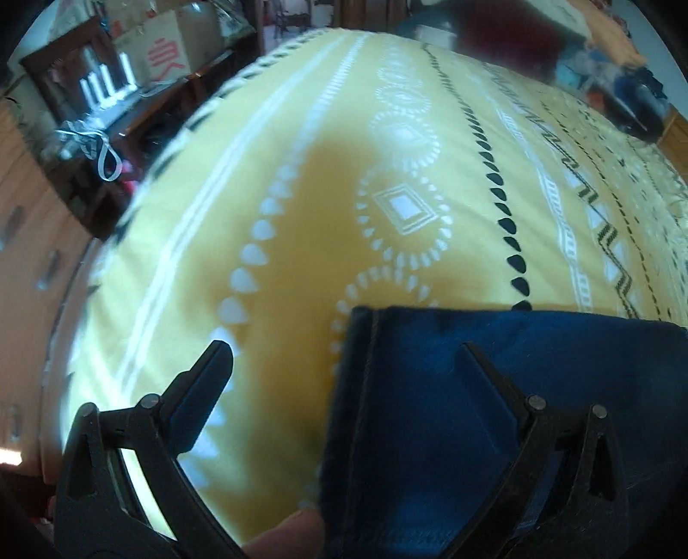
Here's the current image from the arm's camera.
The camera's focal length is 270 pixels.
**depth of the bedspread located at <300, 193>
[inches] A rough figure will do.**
~10in

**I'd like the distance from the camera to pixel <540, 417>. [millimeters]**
~53mm

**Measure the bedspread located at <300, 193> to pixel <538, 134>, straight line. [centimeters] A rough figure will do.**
~61cm

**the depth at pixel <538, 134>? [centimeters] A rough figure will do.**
~44cm

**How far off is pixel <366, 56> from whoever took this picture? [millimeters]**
~540mm

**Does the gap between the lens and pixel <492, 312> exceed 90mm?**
yes

